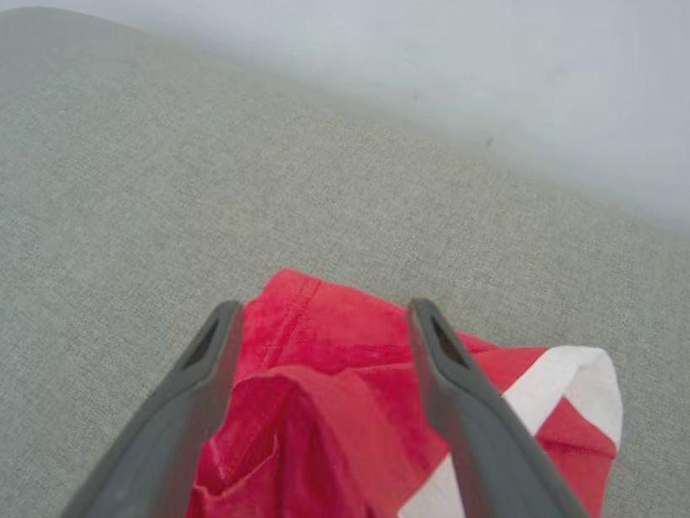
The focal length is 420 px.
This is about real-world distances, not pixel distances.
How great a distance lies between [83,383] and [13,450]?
0.043 meters

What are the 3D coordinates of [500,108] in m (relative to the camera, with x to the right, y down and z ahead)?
(0.154, -0.148, 0.431)

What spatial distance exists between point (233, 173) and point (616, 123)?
0.339 meters

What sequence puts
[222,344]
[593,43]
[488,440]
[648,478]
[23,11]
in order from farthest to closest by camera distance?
[23,11] → [593,43] → [648,478] → [222,344] → [488,440]

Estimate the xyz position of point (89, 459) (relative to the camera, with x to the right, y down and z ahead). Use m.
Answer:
(-0.121, 0.094, 0.184)

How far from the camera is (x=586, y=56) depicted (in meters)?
0.362

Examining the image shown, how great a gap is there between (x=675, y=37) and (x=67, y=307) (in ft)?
1.494

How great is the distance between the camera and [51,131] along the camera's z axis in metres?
0.306

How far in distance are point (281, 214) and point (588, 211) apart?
208 mm

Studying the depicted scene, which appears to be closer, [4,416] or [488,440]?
[488,440]

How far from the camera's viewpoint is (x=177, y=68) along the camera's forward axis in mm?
358

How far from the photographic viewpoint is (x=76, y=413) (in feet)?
0.639

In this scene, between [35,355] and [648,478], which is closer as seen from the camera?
[648,478]

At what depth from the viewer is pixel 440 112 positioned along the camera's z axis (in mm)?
465

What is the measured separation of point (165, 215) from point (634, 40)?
374 mm

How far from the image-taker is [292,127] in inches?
12.57

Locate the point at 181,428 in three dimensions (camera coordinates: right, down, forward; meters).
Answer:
(-0.029, 0.030, 0.069)

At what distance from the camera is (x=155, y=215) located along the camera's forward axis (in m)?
0.261

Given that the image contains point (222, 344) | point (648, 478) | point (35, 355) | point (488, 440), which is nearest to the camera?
point (488, 440)

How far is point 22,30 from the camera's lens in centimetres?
39.6

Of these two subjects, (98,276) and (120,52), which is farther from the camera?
(120,52)

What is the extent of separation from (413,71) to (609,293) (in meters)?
0.305

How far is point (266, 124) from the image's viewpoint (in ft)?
1.049
